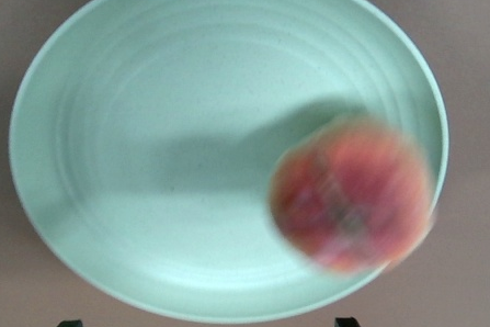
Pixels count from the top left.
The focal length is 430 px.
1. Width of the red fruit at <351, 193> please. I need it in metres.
0.082 m
